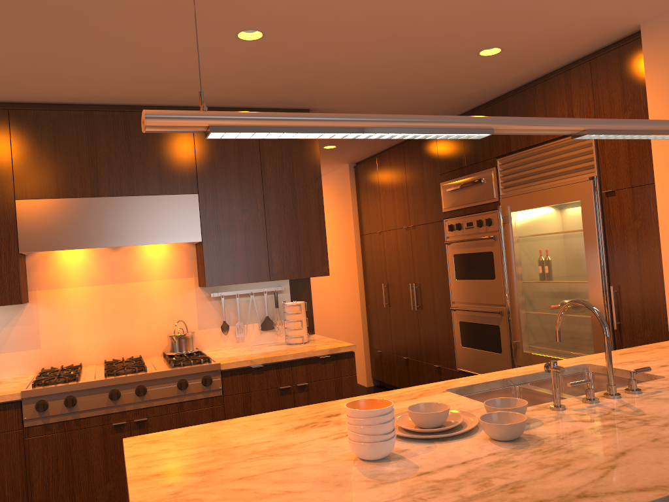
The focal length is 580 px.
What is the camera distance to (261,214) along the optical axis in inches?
158

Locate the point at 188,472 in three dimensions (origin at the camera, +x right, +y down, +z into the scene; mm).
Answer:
(-410, 622, 1629)

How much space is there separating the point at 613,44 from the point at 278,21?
1984 mm

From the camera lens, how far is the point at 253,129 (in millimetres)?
1524

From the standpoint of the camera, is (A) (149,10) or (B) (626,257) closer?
(A) (149,10)

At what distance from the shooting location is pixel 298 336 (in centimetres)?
403

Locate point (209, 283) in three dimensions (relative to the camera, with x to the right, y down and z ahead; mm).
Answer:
(-832, 215, 3852)

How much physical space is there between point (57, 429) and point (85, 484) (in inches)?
13.5

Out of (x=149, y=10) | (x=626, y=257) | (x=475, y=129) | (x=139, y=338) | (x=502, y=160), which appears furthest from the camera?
(x=502, y=160)

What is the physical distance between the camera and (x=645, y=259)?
3.20 meters

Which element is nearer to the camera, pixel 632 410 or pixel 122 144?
pixel 632 410

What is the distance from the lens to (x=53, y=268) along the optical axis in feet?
12.4

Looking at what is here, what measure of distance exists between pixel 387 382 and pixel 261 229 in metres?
2.98

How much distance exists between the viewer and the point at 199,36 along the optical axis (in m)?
2.76

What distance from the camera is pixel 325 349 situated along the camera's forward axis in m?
3.74

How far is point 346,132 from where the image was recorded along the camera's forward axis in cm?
162

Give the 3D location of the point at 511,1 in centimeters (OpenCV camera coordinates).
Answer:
(81, -114, 266)

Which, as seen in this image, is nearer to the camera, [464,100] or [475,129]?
[475,129]

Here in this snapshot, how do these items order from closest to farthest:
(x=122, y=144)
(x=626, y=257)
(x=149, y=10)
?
(x=149, y=10) → (x=626, y=257) → (x=122, y=144)

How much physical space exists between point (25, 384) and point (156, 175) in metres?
1.47

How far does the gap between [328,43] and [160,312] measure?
216cm

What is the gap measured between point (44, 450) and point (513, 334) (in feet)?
10.3

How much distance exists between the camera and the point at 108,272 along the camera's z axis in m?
3.91
